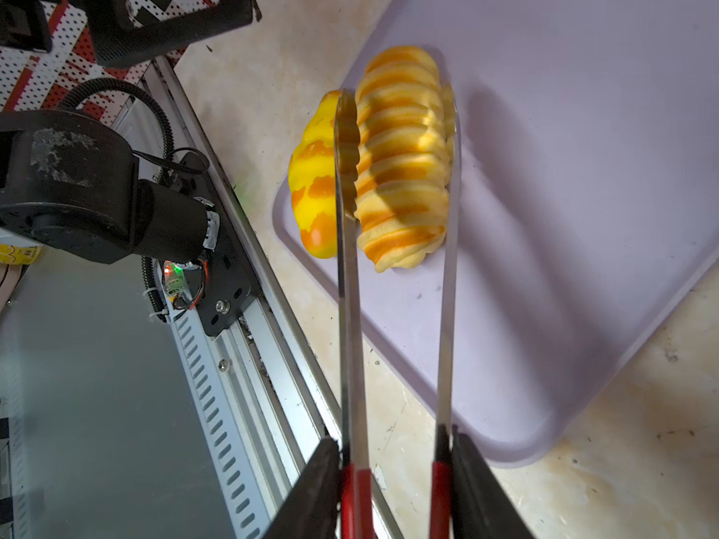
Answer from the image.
- Left or right: which way does the lilac tray at (643, 112) travel to reach the yellow loaf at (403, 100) in this shot?
Options: right | left
- left
- Is the yellow loaf less wide than 1.6 inches?
Options: Yes | No
- No
